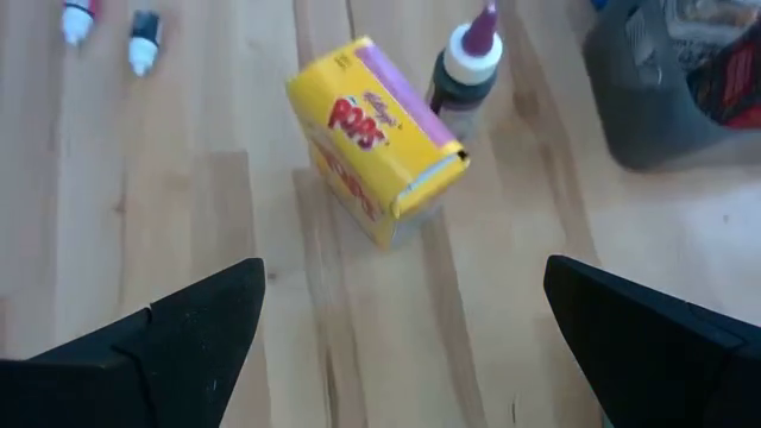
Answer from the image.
Is the miss distance between the gripper's straight path and the bottle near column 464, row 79 at most 0.032m? Write 1 for yes and 0 for no.
0
Is it more than 0.03m in a straight line from the gripper's fingertips to the box near column 389, row 158? Write 1 for yes and 0 for no.
1
Hey, if I nudge the gripper 0.21m forward, are the fingertips going to end up short of the bottle? Write 1 for yes and 0 for no.
0
